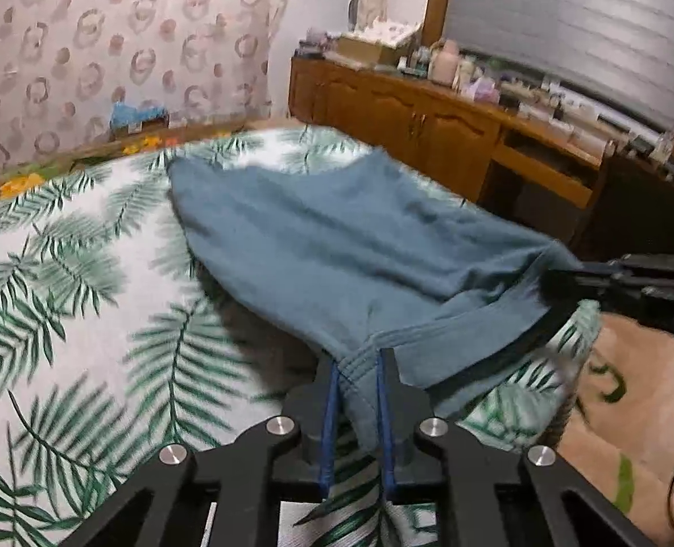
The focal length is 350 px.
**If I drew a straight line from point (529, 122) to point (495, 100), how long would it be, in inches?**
~8.4 inches

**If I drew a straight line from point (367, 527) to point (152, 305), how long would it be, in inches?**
~6.6 inches

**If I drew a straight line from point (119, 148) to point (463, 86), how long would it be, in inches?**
~56.6 inches

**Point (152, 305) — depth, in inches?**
Somewhere near 7.5 inches.

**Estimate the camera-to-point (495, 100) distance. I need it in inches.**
48.4 inches, roughly.

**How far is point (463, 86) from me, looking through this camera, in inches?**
Depth: 52.9 inches.

